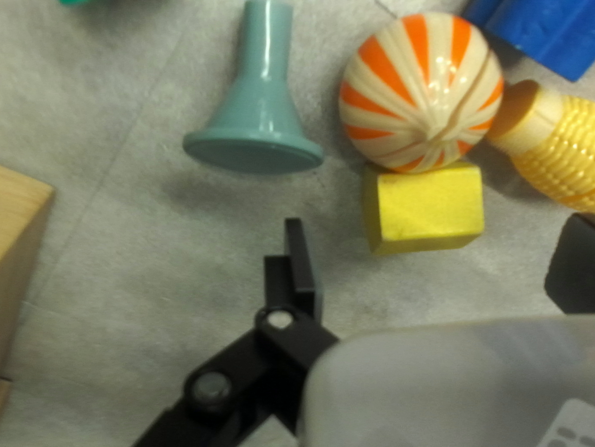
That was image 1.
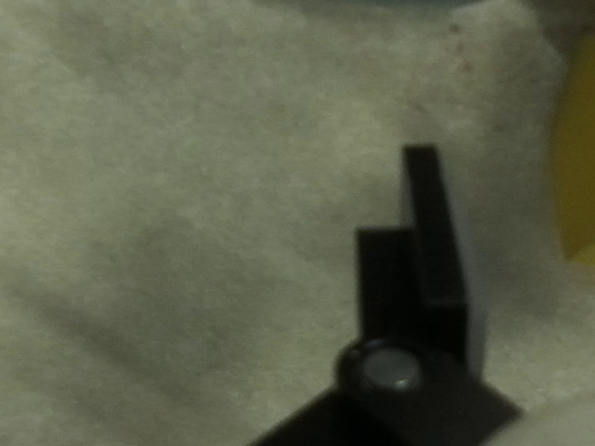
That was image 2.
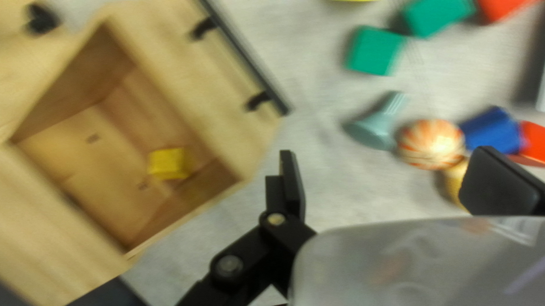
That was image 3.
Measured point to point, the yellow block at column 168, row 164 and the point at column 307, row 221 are 8 inches apart.
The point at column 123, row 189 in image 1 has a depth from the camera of 8 inches.
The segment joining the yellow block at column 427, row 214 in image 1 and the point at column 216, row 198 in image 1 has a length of 4 inches.
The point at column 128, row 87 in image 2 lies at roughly 7 inches from the camera.
